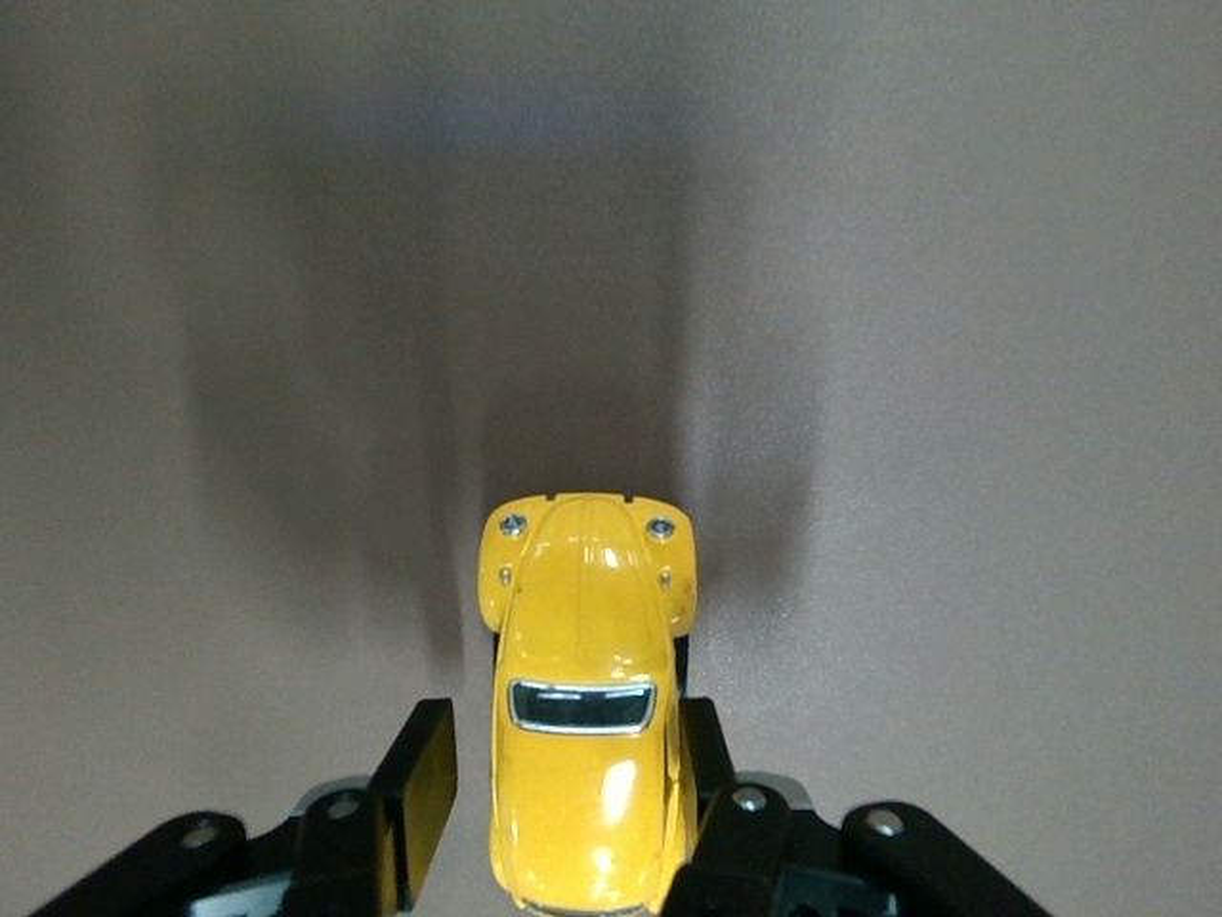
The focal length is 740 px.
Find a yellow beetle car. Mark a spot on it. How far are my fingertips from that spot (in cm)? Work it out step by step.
Where the fingertips would meet: pixel (567, 730), depth ≈ 16.4 cm
Yellow beetle car: pixel (587, 574), depth ≈ 14.4 cm
Forward = object depth - fingertip depth = 14.4 - 16.4 = -2.0 cm
Right of the fingertips ≈ 0.5 cm
Down from the fingertips ≈ -3.8 cm
Distance = √(forward² + right² + down²) = √((-2.0)² + 0.5² + (-3.8)²) = 4.3 cm
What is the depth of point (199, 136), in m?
0.16
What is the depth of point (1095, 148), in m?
0.15
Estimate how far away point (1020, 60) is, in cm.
15.0
